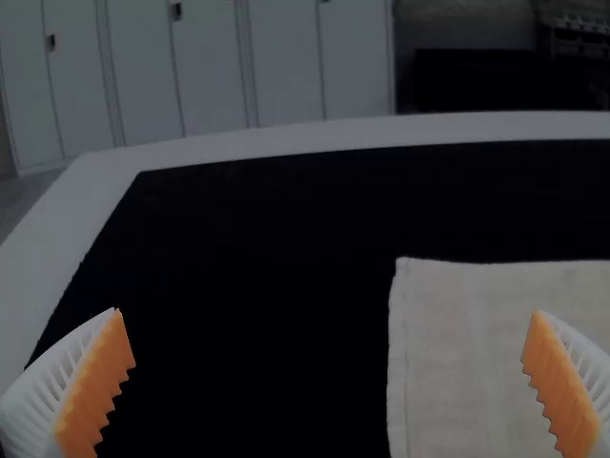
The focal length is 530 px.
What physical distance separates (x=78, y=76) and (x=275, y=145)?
3.072m

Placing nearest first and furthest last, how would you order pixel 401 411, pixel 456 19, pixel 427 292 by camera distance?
1. pixel 401 411
2. pixel 427 292
3. pixel 456 19

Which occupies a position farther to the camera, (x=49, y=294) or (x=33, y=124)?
(x=33, y=124)

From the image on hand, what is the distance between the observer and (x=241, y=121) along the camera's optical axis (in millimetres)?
3596

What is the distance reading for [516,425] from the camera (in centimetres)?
32.9

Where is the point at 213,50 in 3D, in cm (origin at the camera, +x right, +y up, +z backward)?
(-81.2, 128.8, -331.2)

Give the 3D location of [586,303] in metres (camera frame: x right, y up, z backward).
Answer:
(0.242, -0.062, -0.443)

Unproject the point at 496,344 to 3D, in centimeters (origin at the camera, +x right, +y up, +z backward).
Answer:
(13.6, -8.8, -41.0)

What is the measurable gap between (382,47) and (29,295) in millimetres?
3240

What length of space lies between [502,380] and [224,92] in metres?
3.416

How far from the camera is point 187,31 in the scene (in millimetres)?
3222

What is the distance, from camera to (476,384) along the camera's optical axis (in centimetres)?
37.1

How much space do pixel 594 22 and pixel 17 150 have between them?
4.868 meters

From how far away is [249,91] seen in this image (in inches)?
137.16

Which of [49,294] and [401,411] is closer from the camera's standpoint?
[401,411]

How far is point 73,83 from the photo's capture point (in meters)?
3.294

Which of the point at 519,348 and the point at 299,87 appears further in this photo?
the point at 299,87

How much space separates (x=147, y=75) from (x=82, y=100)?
56.4 centimetres

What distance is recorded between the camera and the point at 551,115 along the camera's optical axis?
113.4 cm

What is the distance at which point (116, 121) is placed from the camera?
11.443 ft

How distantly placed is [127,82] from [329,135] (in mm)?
2907

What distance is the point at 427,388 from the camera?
0.371 metres

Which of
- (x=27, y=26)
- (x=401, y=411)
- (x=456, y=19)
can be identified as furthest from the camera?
(x=456, y=19)
